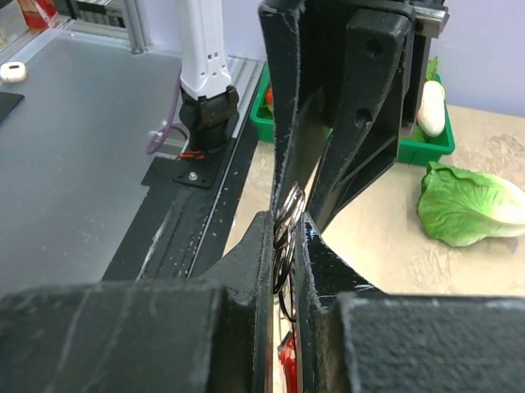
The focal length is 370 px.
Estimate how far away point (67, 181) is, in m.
0.606
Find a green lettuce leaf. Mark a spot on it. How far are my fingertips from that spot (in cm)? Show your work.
Where the fingertips would meet: at (285, 217), depth ≈ 14.9 cm
Green lettuce leaf: at (466, 207), depth ≈ 55.8 cm
Ahead = object depth − fingertip depth = 55.8 − 14.9 = 40.9 cm
Right of the fingertips ≈ 27.0 cm
Down from the fingertips ≈ 3.4 cm
Straight-line distance = √(ahead² + right² + down²) = √(40.9² + 27.0² + 3.4²) = 49.1 cm
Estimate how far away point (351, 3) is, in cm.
15.1
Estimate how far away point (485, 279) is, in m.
0.558
